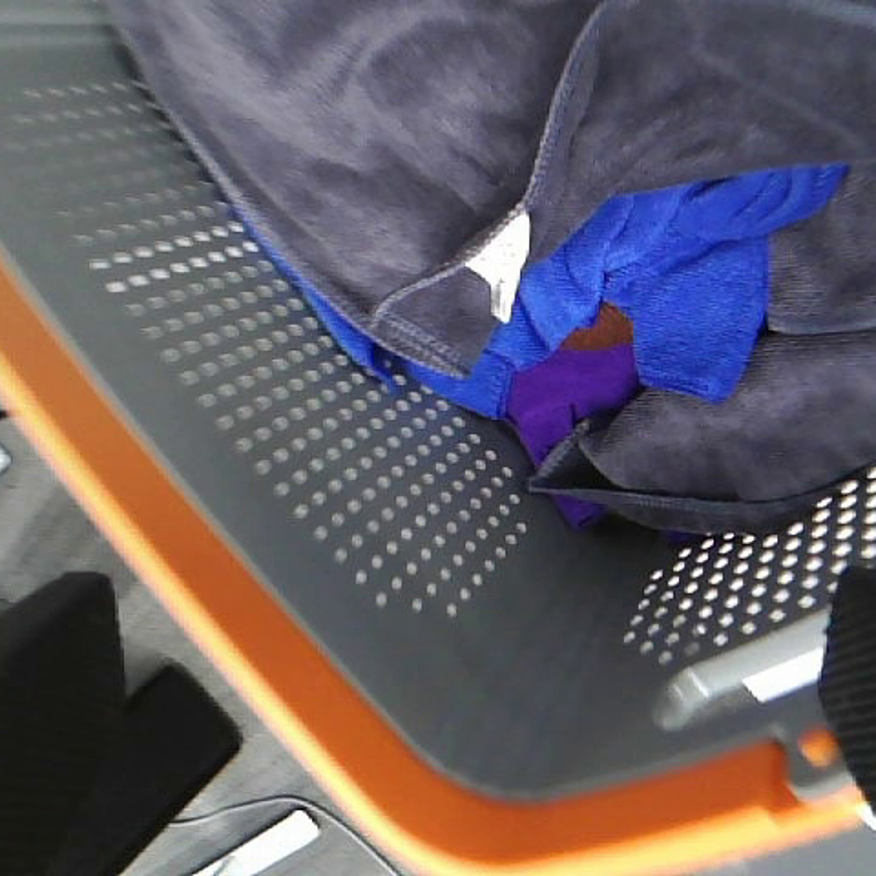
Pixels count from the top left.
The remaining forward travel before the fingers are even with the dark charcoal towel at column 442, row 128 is 225 millimeters.
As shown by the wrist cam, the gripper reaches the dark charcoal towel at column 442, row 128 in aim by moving up.
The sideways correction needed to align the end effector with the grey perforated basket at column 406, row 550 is 22 millimeters left.
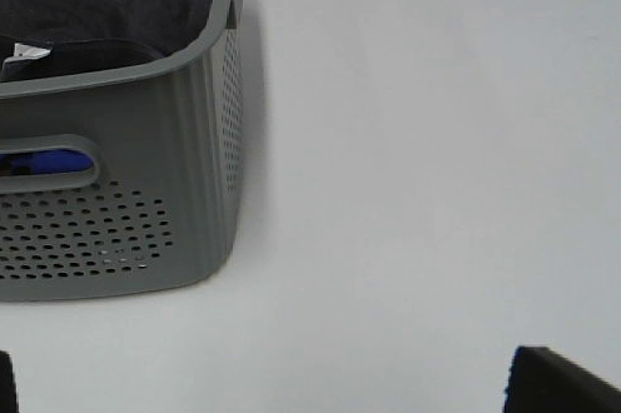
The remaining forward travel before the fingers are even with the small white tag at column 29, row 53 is 346 millimeters.
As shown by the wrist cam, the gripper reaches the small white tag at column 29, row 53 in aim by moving up.
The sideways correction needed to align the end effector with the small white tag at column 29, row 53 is 156 millimeters left.
